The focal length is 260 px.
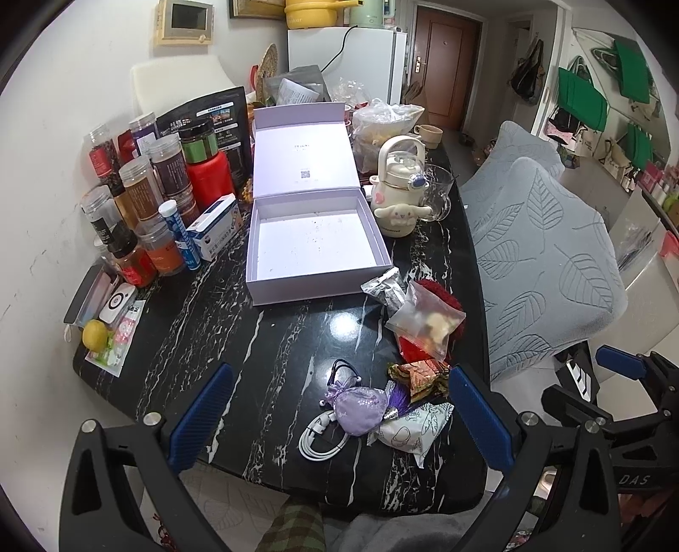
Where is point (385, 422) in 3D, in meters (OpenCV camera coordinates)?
(0.055, 0.155, 0.268)

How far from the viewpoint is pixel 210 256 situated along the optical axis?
1.493 feet

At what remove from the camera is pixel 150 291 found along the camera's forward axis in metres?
0.414

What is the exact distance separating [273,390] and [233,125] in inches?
21.46

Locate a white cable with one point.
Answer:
(318, 442)

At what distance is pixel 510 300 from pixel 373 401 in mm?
362

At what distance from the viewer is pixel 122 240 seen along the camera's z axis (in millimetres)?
341

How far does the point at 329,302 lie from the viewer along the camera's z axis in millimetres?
415

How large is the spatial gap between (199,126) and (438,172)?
1.614 feet

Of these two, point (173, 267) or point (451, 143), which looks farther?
point (451, 143)

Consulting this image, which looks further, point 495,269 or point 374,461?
point 495,269

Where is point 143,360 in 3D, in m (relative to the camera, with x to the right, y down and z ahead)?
(-0.323, 0.121, 0.331)

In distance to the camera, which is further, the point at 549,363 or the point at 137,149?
the point at 549,363

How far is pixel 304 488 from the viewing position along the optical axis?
0.810 ft

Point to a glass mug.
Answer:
(439, 191)

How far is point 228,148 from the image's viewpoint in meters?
0.502

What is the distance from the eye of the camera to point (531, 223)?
17.02 inches

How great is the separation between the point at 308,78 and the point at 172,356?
30.29 inches

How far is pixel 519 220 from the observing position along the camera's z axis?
46.5 centimetres
